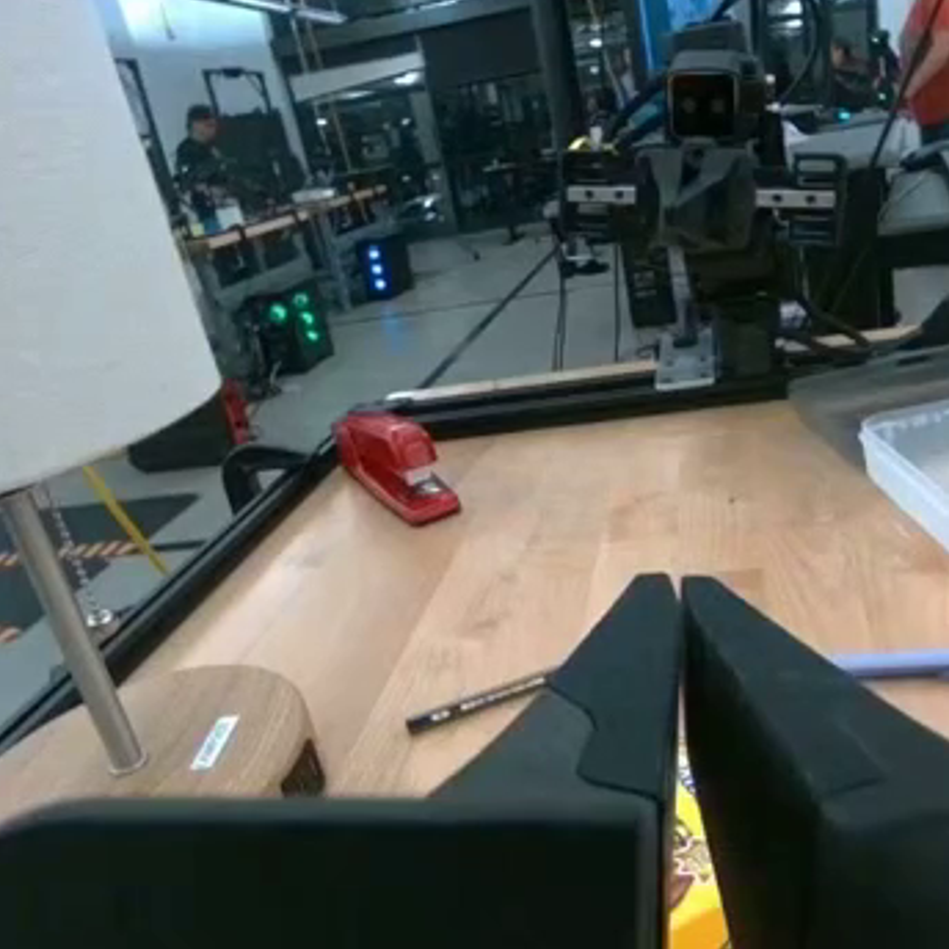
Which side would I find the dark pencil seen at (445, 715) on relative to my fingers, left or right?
left
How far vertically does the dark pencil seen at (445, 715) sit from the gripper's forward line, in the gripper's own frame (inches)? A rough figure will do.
7 down
